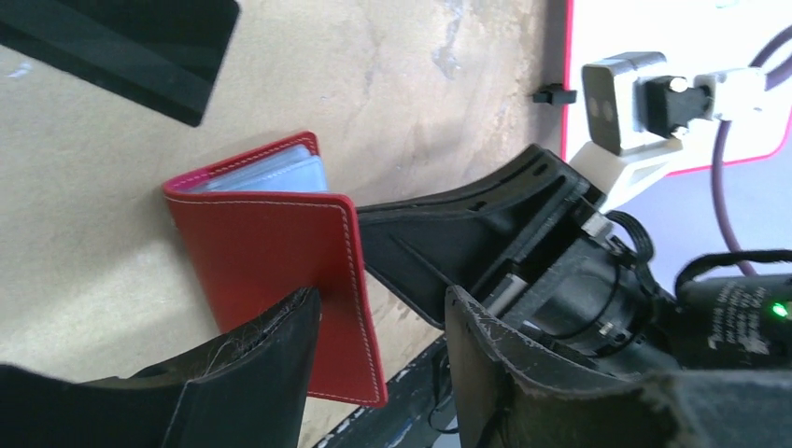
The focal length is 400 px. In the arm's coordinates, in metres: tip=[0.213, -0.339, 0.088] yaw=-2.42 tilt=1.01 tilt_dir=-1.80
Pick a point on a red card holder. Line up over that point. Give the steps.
Red card holder: at (271, 240)
Spot straight below the gripper: (253, 246)
Error right in the picture ≈ -0.026 m (measured in the arm's xy plane; from this camera angle, the point appears right of the landing spot)
Error up in the picture ≈ 0.022 m
Picture right, in the arm's axes = (cos(yaw), sin(yaw)) = (cos(-2.42), sin(-2.42)) = (-0.751, -0.661)
Picture up, in the arm's axes = (-sin(yaw), cos(yaw)) = (0.661, -0.751)
Move = error right · picture right + error up · picture up = -0.026 · (-0.751, -0.661) + 0.022 · (0.661, -0.751) = (0.034, 0.001) m
Target = tip + move = (0.213, -0.339) + (0.034, 0.001) = (0.247, -0.338) m
Distance to move = √(0.034² + 0.001²) = 0.034 m
Lined up to begin with (within 0.02 m)? 0.034 ≥ 0.02, so no
